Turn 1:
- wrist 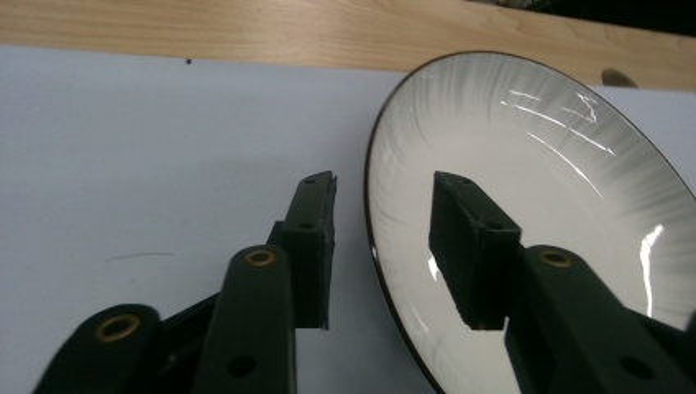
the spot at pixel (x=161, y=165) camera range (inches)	5.2
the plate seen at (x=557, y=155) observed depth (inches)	7.7
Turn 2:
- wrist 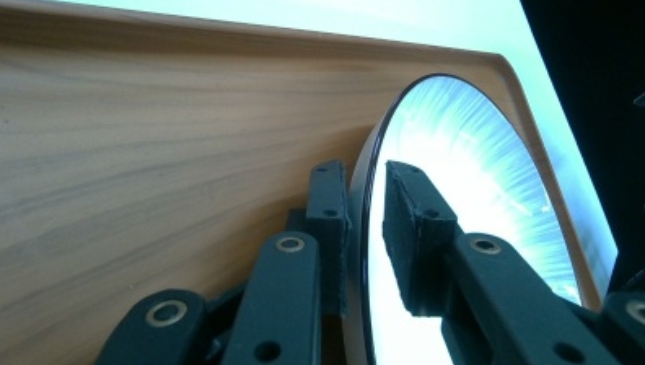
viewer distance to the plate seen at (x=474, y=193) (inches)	7.5
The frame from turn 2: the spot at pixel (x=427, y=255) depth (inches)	3.0
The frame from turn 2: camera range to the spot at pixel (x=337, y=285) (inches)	3.1
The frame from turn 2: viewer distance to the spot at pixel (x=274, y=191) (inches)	4.4
